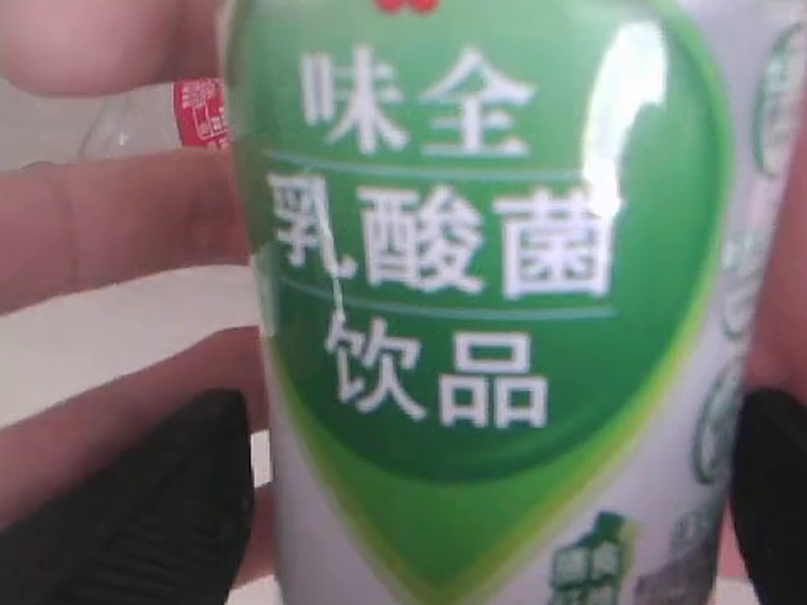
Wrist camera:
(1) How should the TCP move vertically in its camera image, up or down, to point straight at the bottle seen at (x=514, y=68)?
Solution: Looks like up.
